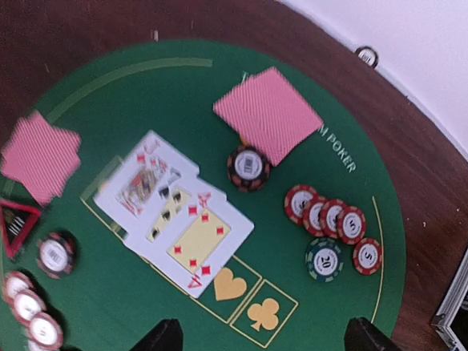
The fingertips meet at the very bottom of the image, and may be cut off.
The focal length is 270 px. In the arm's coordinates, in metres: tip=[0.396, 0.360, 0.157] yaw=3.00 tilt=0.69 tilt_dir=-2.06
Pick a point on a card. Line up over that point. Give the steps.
Card: pixel (155, 164)
Spot straight below the gripper: (218, 288)
Error right in the image ≈ -0.062 m
Error up in the image ≈ 0.113 m
Image right, in the arm's axes = (cos(yaw), sin(yaw)) = (cos(3.00), sin(3.00)) = (-0.990, 0.141)
Image up, in the arm's axes = (-sin(yaw), cos(yaw)) = (-0.141, -0.990)
Move = error right × image right + error up × image up = -0.062 × (-0.990, 0.141) + 0.113 × (-0.141, -0.990) = (0.045, -0.121) m
Target = tip + move = (0.396, 0.360) + (0.045, -0.121) = (0.441, 0.239) m
Length of the move = √(0.045² + (-0.121)²) = 0.129 m
Lined up already (within 0.02 m)? 0.129 ≥ 0.02, so no
